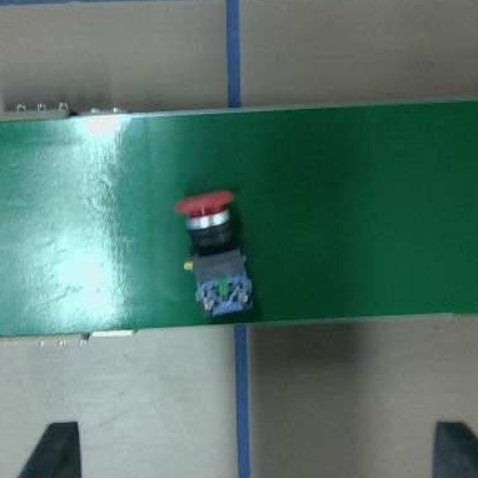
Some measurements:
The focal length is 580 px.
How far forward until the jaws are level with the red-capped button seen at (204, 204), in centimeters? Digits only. 23.2
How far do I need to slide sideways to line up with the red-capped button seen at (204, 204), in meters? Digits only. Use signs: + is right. -0.021
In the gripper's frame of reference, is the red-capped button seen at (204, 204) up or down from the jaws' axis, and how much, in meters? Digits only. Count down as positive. -0.047
